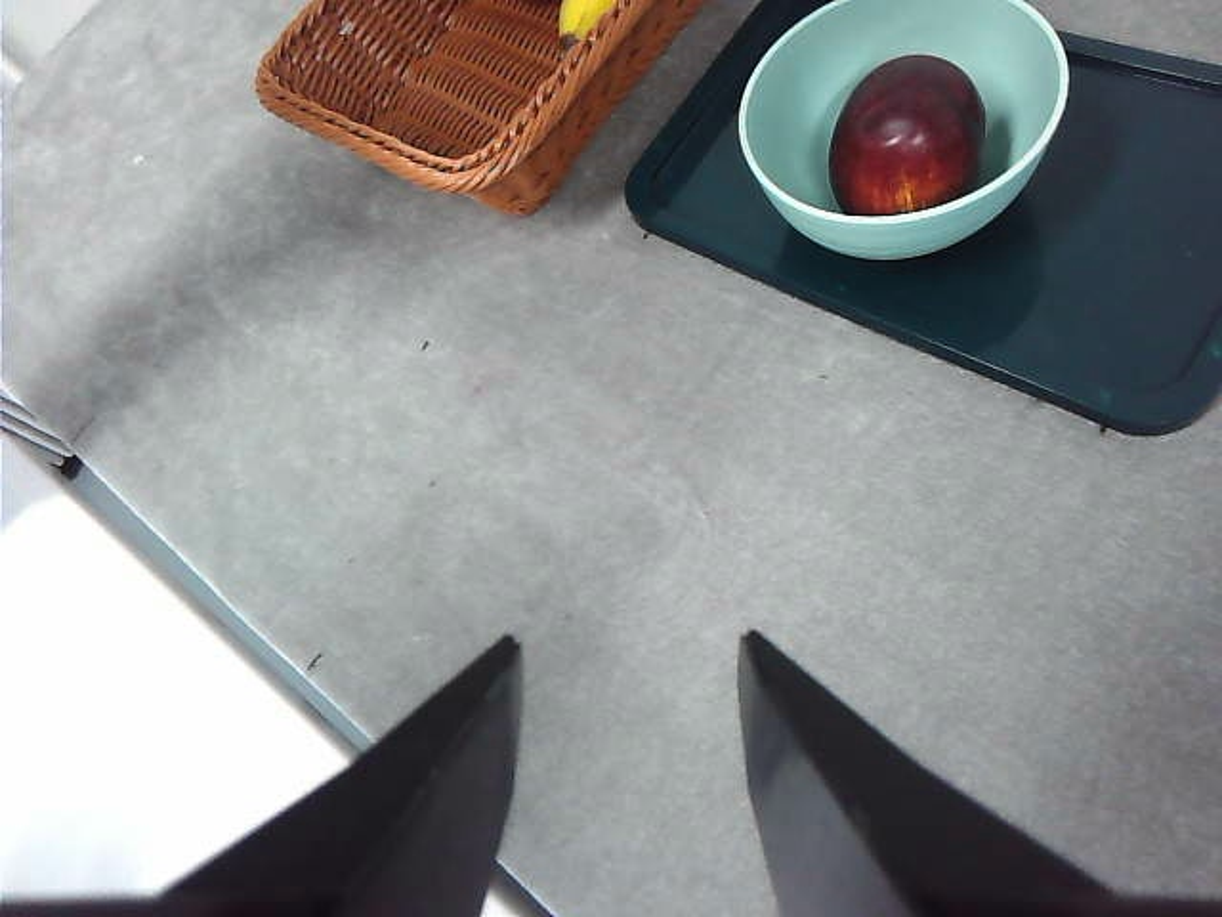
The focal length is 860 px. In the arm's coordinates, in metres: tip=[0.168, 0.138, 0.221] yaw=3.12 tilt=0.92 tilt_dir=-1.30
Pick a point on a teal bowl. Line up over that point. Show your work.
Teal bowl: at (999, 39)
Going straight down, the gripper lands at: (828, 816)
Offset right in the image ≈ 0.101 m
Offset up in the image ≈ 0.272 m
Image right, in the arm's axes = (cos(yaw), sin(yaw)) = (cos(3.12), sin(3.12)) = (-1.000, 0.022)
Image up, in the arm's axes = (-sin(yaw), cos(yaw)) = (-0.022, -1.000)
Move = offset right * image right + offset up * image up = 0.101 * (-1.000, 0.022) + 0.272 * (-0.022, -1.000) = (-0.107, -0.270) m
Target = tip + move = (0.168, 0.138) + (-0.107, -0.270) = (0.061, -0.132) m
Distance to move = sqrt((-0.107)^2 + (-0.270)^2) = 0.290 m
Already lined up (within 0.02 m)? 0.290 >= 0.02, so no
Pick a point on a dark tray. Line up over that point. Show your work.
Dark tray: at (1083, 300)
Going straight down, the gripper lands at: (828, 816)
Offset right in the image ≈ 0.115 m
Offset up in the image ≈ 0.180 m
Image right, in the arm's axes = (cos(yaw), sin(yaw)) = (cos(3.12), sin(3.12)) = (-1.000, 0.022)
Image up, in the arm's axes = (-sin(yaw), cos(yaw)) = (-0.022, -1.000)
Move = offset right * image right + offset up * image up = 0.115 * (-1.000, 0.022) + 0.180 * (-0.022, -1.000) = (-0.119, -0.177) m
Target = tip + move = (0.168, 0.138) + (-0.119, -0.177) = (0.049, -0.039) m
Distance to move = sqrt((-0.119)^2 + (-0.177)^2) = 0.213 m
Already lined up (within 0.02 m)? 0.213 >= 0.02, so no
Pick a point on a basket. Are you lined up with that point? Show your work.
Basket: at (455, 94)
Going straight down, the gripper lands at: (828, 816)
Offset right in the image ≈ -0.168 m
Offset up in the image ≈ 0.381 m
Image right, in the arm's axes = (cos(yaw), sin(yaw)) = (cos(3.12), sin(3.12)) = (-1.000, 0.022)
Image up, in the arm's axes = (-sin(yaw), cos(yaw)) = (-0.022, -1.000)
Move = offset right * image right + offset up * image up = -0.168 * (-1.000, 0.022) + 0.381 * (-0.022, -1.000) = (0.160, -0.385) m
Target = tip + move = (0.168, 0.138) + (0.160, -0.385) = (0.328, -0.247) m
Distance to move = sqrt(0.160^2 + (-0.385)^2) = 0.417 m
Lined up (within 0.02 m)? 0.417 >= 0.02, so no
